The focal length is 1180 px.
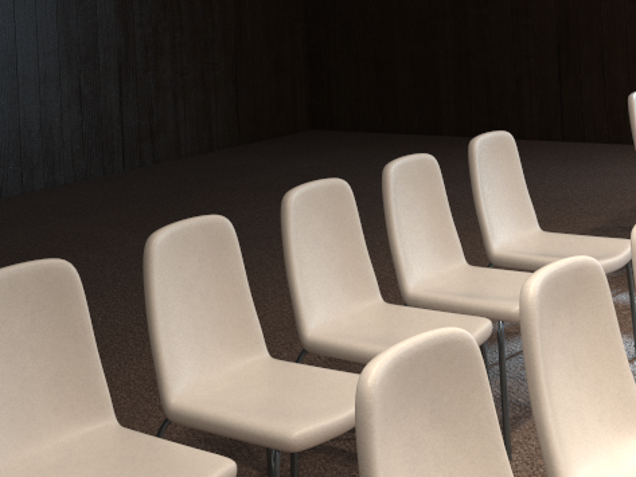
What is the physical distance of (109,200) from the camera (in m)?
8.81

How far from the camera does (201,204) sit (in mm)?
8473

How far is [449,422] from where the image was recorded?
231 cm

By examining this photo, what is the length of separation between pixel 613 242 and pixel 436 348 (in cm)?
264

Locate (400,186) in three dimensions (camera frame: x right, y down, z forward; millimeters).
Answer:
(291, -185, 4259)

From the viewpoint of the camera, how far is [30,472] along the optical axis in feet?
9.47

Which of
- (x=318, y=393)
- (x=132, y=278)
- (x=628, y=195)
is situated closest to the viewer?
(x=318, y=393)

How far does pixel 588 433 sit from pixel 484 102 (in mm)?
8378

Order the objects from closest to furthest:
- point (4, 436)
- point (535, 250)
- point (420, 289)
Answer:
point (4, 436) → point (420, 289) → point (535, 250)

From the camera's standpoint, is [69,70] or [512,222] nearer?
[512,222]

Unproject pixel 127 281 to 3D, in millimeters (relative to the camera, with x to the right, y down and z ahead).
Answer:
(-1013, 218, 6460)

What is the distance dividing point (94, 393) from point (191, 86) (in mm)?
7840

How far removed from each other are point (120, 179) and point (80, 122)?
0.57 metres

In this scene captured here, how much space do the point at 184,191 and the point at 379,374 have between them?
703 centimetres

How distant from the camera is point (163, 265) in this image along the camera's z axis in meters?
3.28

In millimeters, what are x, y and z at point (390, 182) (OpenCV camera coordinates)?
(251, -194, 4148)

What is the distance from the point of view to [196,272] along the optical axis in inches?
135

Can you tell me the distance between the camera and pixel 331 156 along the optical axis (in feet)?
34.0

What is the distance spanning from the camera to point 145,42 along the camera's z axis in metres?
10.2

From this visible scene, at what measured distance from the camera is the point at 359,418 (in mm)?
2083

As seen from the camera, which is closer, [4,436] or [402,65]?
[4,436]

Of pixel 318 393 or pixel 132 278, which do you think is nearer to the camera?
pixel 318 393

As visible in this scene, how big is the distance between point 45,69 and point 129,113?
3.32 feet
